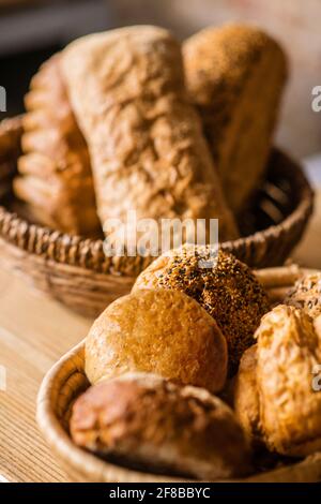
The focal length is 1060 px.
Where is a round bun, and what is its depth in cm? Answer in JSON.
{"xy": [161, 428], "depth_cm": 65.5}
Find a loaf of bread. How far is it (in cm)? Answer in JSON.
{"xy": [141, 129], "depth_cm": 99.4}
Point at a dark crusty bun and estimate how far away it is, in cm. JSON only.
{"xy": [237, 101], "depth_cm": 111.5}
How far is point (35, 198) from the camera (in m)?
1.07
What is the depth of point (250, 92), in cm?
114.3
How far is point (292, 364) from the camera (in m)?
0.69
